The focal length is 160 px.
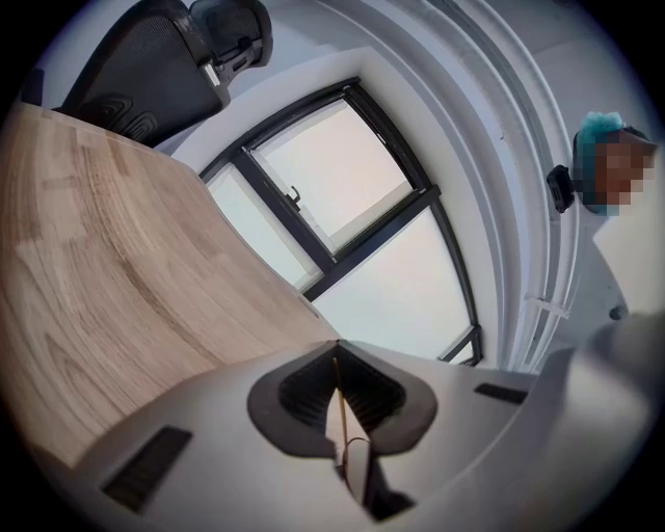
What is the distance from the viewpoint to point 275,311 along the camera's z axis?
0.348 metres

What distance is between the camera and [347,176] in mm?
835

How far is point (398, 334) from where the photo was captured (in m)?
1.168

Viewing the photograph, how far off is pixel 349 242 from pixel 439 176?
711 mm

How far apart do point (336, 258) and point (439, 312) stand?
42.78 inches

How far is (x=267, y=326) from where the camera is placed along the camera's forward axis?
0.280 metres

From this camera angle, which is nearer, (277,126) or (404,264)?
(277,126)

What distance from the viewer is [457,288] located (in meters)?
1.200

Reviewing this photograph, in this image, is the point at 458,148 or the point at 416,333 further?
the point at 416,333

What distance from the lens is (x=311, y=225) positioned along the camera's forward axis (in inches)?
34.05

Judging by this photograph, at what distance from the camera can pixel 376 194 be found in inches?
35.07

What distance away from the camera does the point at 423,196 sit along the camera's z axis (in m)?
0.857

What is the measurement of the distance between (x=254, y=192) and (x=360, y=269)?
0.762m

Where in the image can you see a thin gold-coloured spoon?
(342, 408)

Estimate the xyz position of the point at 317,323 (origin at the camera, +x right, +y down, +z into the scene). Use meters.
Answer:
(-0.056, 0.211, 0.531)

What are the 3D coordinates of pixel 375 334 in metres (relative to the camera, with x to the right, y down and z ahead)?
(0.323, 0.539, 1.122)

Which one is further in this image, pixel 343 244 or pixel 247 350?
pixel 343 244

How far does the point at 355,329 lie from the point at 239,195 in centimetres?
113.4
